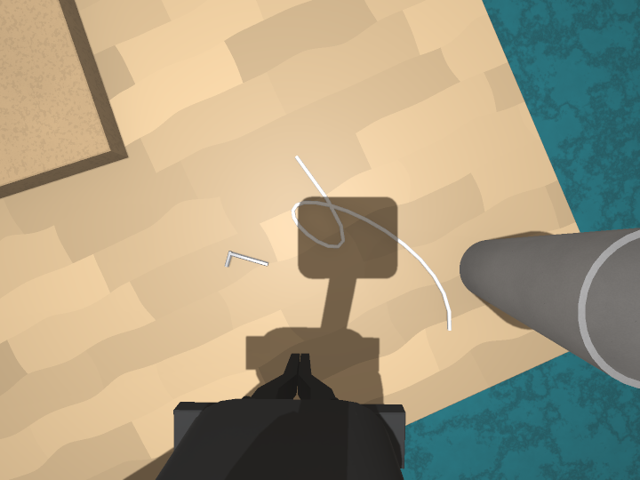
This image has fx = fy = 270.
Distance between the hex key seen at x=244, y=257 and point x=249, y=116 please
11.3 cm
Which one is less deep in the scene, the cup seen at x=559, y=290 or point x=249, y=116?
the cup seen at x=559, y=290
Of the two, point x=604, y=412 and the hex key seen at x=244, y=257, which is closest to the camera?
the hex key seen at x=244, y=257
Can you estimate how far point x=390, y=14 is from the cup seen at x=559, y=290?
22.9 cm
